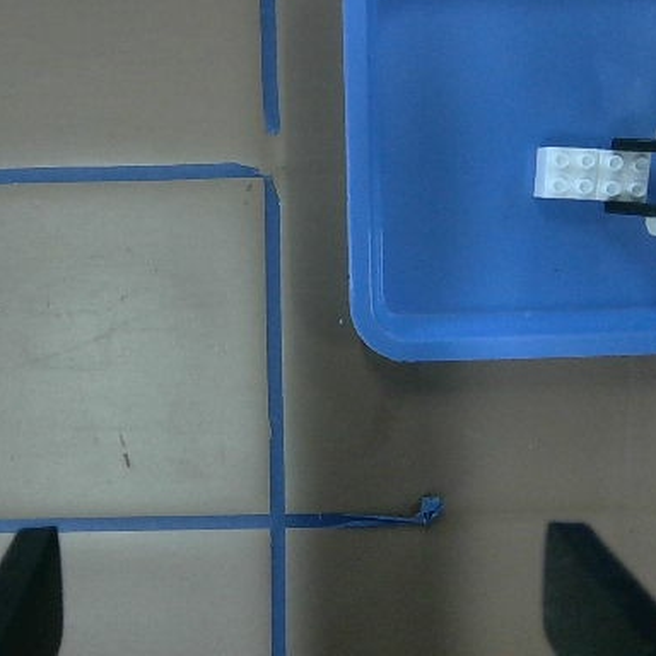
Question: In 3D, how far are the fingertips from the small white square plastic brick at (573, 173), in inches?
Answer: The separation between the fingertips and the small white square plastic brick at (573, 173) measures 16 inches.

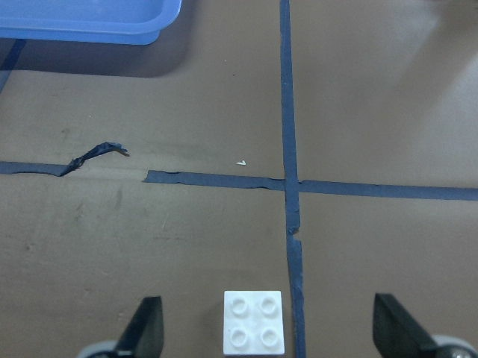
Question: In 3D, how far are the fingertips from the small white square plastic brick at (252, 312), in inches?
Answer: The separation between the fingertips and the small white square plastic brick at (252, 312) measures 1 inch.

